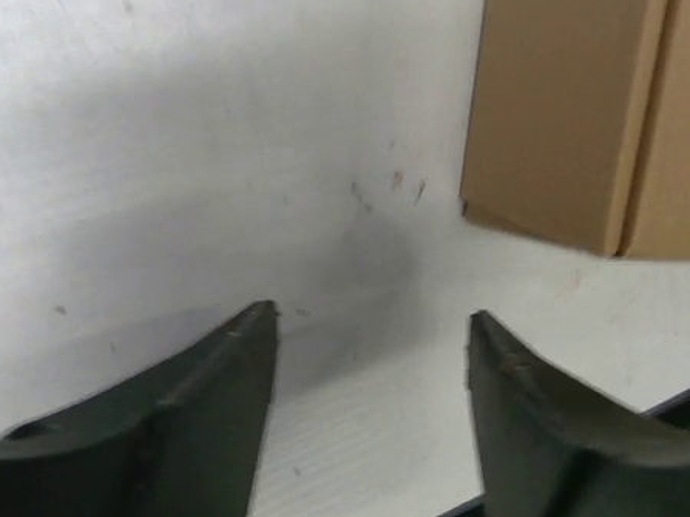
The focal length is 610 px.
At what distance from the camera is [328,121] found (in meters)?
0.16

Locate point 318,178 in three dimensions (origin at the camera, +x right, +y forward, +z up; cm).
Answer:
(-0.7, 16.1, 2.1)

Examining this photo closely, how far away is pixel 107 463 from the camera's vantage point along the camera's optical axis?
0.07 metres

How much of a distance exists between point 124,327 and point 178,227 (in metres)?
0.03

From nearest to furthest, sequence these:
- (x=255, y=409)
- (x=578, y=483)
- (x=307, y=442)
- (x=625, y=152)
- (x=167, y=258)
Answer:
(x=578, y=483) → (x=625, y=152) → (x=255, y=409) → (x=167, y=258) → (x=307, y=442)

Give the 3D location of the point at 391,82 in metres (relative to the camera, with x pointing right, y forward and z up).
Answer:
(0.012, 0.160, 0.047)

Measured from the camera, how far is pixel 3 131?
137 millimetres

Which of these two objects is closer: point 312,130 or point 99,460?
point 99,460

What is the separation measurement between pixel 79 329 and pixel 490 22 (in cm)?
12.9

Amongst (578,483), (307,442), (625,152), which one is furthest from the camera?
(307,442)

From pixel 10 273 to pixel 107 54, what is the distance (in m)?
0.06

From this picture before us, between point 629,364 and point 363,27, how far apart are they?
154 millimetres

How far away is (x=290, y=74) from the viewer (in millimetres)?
151

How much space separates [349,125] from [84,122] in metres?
0.06

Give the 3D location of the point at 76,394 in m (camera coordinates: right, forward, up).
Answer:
(-0.067, 0.158, -0.034)

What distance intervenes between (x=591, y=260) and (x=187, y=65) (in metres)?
0.14

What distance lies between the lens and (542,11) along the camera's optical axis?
13.2 centimetres

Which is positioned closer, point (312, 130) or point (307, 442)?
point (312, 130)

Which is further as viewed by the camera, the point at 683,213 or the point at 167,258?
the point at 167,258

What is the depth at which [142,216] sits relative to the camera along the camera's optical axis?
150 mm

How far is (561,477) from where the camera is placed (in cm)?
6.9

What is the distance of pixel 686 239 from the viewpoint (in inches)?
4.64

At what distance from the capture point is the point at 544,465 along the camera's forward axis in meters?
0.08
